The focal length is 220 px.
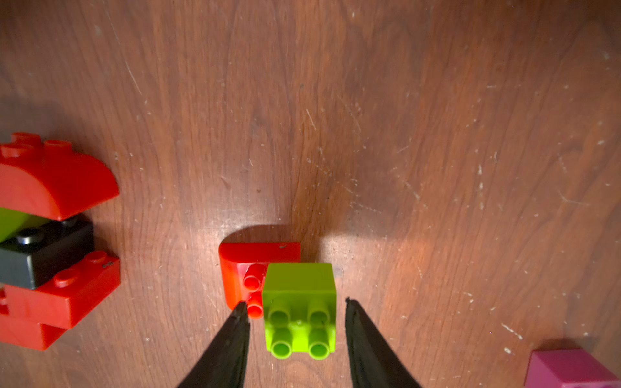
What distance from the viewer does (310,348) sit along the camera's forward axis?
8.8cm

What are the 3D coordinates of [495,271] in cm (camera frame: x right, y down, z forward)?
(12.2, 4.7, 13.5)

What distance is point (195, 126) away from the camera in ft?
0.365

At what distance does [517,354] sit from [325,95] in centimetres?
21.1

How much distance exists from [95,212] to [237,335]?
112 mm

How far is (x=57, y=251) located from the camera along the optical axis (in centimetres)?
11.2

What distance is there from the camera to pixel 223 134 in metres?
0.112

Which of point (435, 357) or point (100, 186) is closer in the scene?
point (100, 186)

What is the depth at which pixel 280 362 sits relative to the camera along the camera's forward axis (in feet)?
0.508

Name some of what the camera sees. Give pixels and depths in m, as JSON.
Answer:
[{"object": "lime green brick", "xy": [299, 302], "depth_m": 0.088}, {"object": "red curved brick", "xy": [242, 265], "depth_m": 0.114}]

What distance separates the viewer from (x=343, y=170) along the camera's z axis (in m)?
0.118

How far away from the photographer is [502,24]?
0.326ft

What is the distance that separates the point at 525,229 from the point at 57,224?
26.2 centimetres

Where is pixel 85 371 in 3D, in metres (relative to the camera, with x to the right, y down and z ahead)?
(-0.156, 0.124, 0.159)

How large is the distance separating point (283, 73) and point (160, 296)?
5.74 inches

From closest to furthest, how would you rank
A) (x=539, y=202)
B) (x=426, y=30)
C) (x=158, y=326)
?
(x=426, y=30)
(x=539, y=202)
(x=158, y=326)

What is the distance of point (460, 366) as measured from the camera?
0.156 metres

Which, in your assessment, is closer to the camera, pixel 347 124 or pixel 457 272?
pixel 347 124
